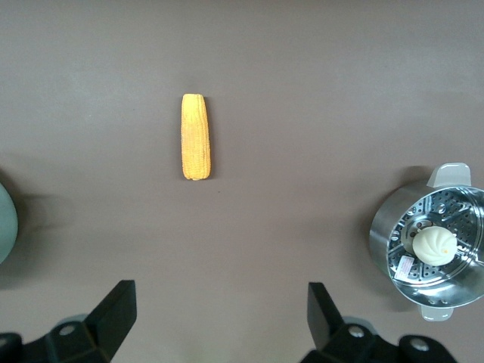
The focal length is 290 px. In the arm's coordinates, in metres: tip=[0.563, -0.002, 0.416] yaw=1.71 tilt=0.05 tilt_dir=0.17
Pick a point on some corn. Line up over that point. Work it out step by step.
Corn: pixel (195, 144)
Going straight down, the gripper lands at: (235, 177)
Gap right in the picture ≈ -0.069 m
Gap up in the picture ≈ 0.068 m
Picture right, in the arm's axes = (cos(yaw), sin(yaw)) = (cos(1.71), sin(1.71)) = (-0.139, 0.990)
Picture up, in the arm's axes = (-sin(yaw), cos(yaw)) = (-0.990, -0.139)
Move = gap right * picture right + gap up * picture up = -0.069 * (-0.139, 0.990) + 0.068 * (-0.990, -0.139) = (-0.058, -0.078) m
Goal = tip + move = (0.563, -0.002) + (-0.058, -0.078) = (0.505, -0.080) m
Distance to move = sqrt((-0.058)^2 + (-0.078)^2) = 0.097 m
Already lined up (within 0.02 m)? 0.097 >= 0.02, so no
